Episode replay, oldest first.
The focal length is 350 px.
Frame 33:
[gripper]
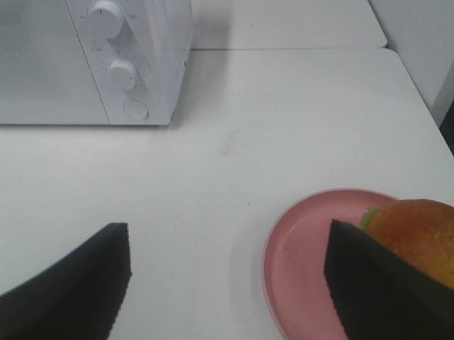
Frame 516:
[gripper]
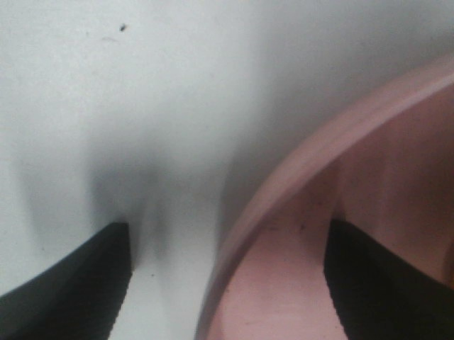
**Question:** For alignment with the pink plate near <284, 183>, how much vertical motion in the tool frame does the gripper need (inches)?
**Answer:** 0.9 up

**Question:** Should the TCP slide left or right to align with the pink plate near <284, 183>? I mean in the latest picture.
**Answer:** right

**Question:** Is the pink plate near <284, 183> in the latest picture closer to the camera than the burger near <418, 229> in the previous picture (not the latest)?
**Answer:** Yes

